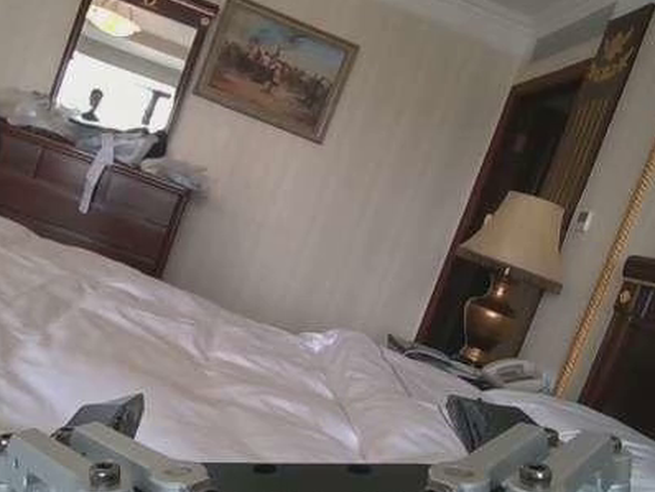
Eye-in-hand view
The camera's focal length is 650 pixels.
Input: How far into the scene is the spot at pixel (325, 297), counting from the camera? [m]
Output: 3.98
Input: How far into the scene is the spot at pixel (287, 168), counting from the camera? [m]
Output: 3.87
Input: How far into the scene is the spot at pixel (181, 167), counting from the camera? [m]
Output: 3.37
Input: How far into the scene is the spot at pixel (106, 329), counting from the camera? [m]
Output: 1.11
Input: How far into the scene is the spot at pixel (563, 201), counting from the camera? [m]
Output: 2.98
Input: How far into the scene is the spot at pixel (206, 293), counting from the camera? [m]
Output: 3.85
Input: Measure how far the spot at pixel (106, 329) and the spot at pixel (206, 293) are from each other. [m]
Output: 2.76
